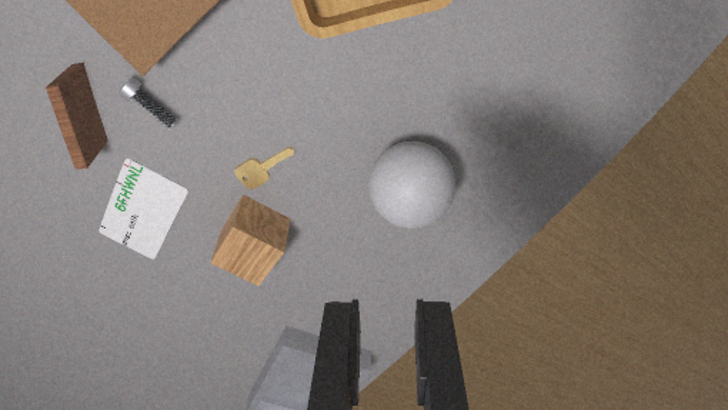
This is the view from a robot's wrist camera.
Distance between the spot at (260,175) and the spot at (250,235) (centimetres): 4.4
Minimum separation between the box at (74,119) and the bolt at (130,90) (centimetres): 2.6
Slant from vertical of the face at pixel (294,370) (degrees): 90
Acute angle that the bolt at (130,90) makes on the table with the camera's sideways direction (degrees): 47
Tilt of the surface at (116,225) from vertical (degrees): 90
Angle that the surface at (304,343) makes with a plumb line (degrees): 1
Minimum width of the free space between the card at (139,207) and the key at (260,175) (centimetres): 4.3
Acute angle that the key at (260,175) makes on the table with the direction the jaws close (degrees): 30
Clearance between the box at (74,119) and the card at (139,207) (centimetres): 1.9
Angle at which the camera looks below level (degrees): 53
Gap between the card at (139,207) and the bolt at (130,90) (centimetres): 4.6
